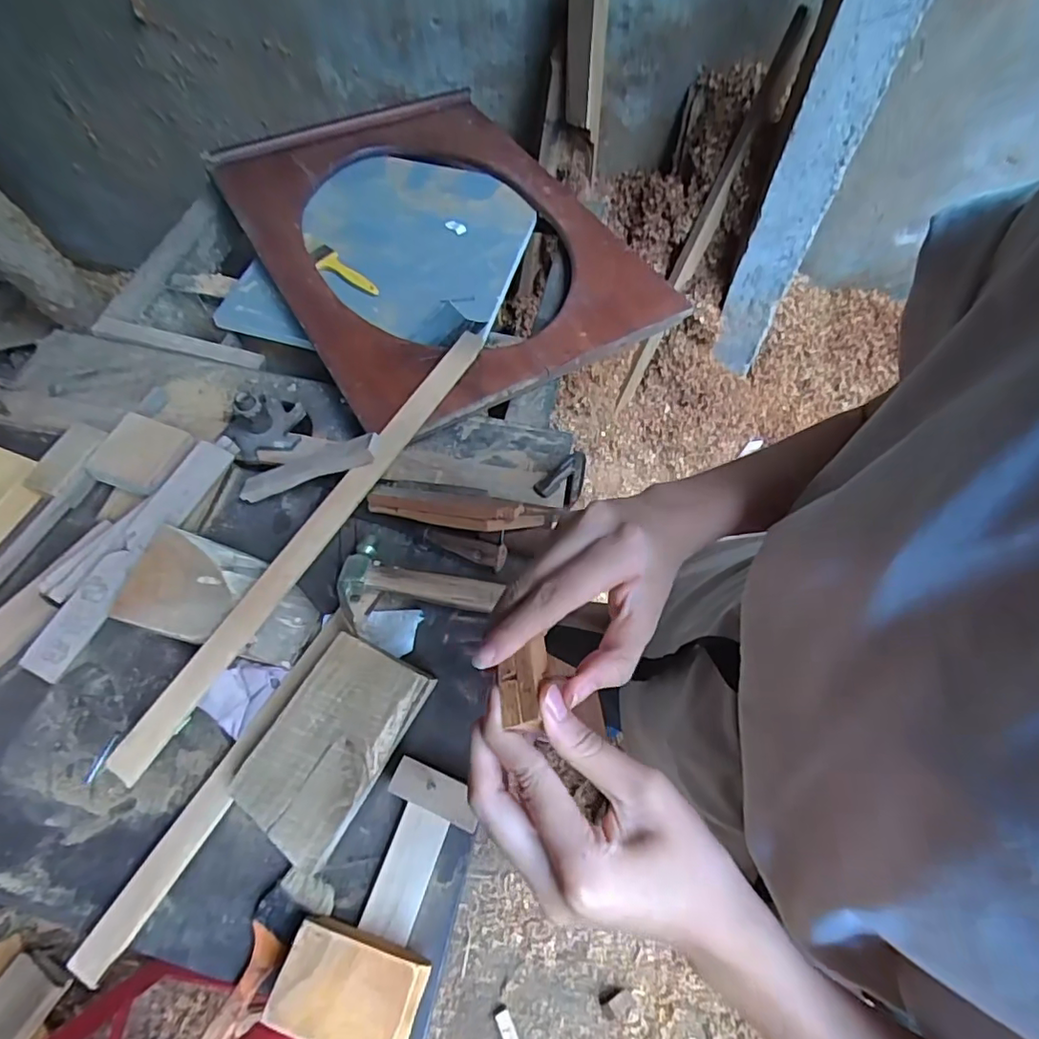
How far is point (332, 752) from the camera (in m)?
0.551
